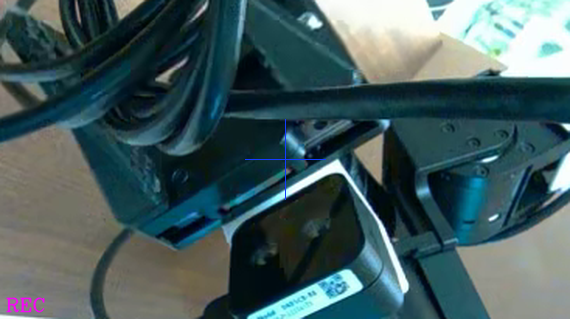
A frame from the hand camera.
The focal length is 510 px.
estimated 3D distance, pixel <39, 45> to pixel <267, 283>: 10.0 centimeters
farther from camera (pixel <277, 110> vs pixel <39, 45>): pixel <39, 45>
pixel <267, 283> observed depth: 14.5 centimeters
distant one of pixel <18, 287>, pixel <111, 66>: pixel <18, 287>
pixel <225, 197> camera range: 18.4 centimeters
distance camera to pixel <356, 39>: 85.1 centimeters
